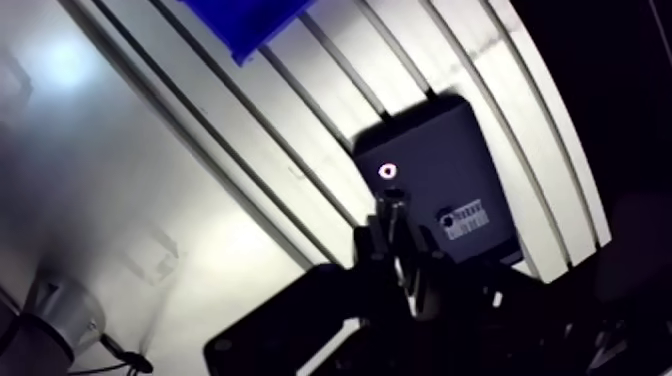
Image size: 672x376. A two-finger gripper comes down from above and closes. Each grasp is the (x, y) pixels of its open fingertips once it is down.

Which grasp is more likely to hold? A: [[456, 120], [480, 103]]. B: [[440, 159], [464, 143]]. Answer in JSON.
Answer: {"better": "A", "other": "misses"}

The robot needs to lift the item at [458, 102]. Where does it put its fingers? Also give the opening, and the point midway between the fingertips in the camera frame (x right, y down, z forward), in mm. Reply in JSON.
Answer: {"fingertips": [[439, 128], [448, 83]], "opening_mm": 46, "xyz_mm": [119, -83, 352]}

